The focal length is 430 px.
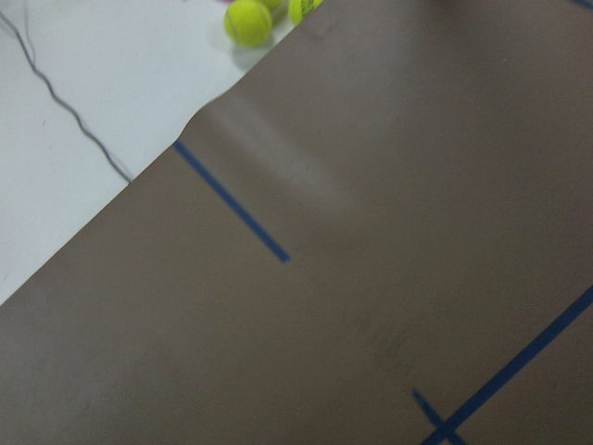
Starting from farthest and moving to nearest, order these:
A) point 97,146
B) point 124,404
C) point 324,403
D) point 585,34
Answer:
point 97,146
point 585,34
point 124,404
point 324,403

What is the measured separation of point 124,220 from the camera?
493mm

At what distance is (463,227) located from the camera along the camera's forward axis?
0.415 metres

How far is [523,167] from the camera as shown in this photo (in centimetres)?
42.3

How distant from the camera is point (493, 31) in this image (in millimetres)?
479

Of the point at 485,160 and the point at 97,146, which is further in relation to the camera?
the point at 97,146

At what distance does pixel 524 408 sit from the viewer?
357 mm

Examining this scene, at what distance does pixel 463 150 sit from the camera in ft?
1.444

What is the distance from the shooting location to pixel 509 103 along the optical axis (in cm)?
44.7

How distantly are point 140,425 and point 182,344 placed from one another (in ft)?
0.276

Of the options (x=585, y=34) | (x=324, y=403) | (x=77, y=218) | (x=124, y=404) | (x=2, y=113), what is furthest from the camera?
(x=2, y=113)

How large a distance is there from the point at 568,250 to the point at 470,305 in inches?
4.01

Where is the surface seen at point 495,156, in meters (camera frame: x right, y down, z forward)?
(0.199, -0.069, 0.432)

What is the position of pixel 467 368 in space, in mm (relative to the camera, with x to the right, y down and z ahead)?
(148, 125, 375)

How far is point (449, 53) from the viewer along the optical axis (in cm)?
48.1

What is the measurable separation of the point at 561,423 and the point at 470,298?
0.119m

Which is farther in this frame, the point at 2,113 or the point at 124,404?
the point at 2,113

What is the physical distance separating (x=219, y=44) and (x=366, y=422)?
1.662 feet

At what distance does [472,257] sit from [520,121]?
0.502 ft

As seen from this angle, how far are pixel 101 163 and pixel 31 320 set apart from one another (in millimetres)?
211

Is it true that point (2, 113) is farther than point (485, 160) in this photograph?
Yes

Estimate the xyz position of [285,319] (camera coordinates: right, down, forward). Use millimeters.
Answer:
(-11, 92, 421)

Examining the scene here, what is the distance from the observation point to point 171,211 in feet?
1.584
